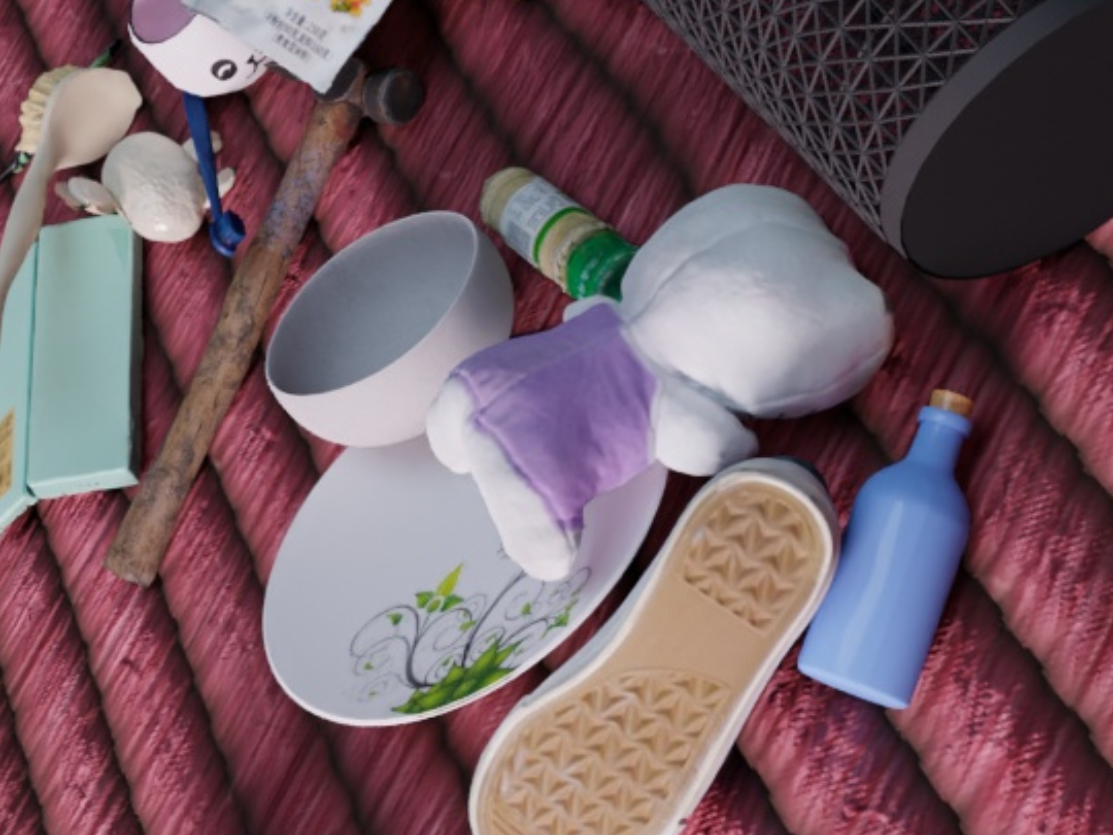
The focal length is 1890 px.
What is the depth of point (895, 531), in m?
0.760
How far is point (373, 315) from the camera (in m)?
0.940
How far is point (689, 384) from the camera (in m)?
0.799
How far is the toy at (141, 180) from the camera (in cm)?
116.8
